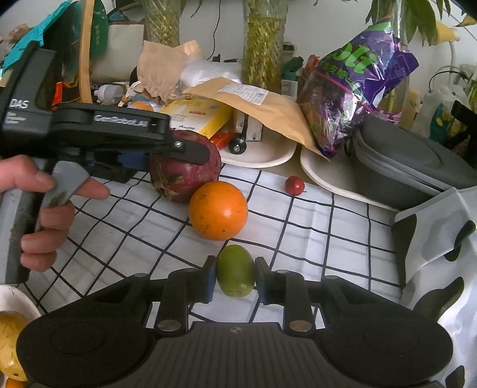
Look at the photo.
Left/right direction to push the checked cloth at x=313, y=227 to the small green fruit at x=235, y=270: left.
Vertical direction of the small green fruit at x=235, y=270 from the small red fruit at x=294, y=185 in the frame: down
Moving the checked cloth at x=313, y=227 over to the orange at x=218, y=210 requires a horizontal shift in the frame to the left.
